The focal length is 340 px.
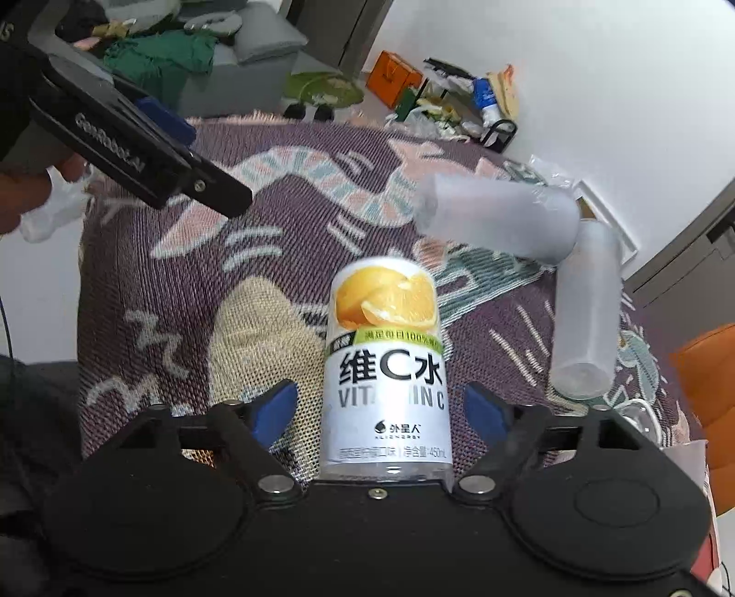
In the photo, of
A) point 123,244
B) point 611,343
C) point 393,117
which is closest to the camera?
point 123,244

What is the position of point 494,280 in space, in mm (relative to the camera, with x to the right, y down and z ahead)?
(104, -19, 289)

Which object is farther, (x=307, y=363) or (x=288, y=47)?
(x=288, y=47)

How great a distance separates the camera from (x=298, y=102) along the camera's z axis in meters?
1.747

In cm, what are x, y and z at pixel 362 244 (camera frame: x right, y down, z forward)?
(-1.0, -4.2, 25.0)

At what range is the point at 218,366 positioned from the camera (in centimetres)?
16.4

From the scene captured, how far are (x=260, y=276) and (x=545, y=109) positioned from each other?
1833 mm

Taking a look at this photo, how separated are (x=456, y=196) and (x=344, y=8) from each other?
9.330 feet

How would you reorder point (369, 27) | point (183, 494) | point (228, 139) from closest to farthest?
point (183, 494)
point (228, 139)
point (369, 27)

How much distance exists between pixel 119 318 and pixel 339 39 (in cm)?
290.6

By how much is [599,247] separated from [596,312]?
0.262 feet

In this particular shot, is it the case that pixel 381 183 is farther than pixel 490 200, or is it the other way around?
pixel 381 183

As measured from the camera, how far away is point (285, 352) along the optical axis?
0.601ft

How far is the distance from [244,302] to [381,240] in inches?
4.64

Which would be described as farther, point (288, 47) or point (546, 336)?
point (288, 47)

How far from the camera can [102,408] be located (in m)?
0.125

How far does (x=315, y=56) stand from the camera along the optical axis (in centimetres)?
237.7

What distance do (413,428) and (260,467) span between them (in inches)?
2.27

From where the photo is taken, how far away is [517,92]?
4.945 ft

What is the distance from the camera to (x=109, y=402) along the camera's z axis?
0.128 m

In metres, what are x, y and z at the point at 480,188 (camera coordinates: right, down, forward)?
(0.087, -0.095, 0.268)

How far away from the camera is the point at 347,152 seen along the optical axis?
31.5cm

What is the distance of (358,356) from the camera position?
0.118m
